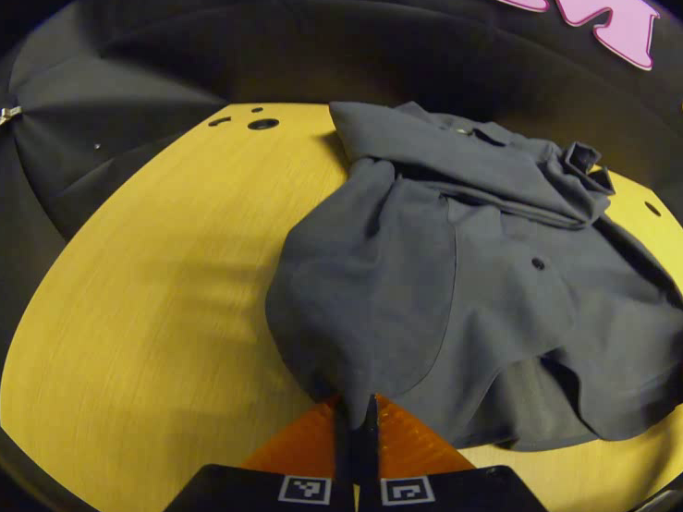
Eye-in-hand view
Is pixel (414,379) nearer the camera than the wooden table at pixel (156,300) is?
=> Yes.
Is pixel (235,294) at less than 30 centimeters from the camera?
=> Yes.
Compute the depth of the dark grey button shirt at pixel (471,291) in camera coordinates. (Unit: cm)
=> 20.6 centimeters.
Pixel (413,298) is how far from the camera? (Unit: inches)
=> 8.0 inches.
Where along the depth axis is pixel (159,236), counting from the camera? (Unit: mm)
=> 264 millimeters.
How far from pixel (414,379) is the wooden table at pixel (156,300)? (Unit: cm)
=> 21.0 centimeters.
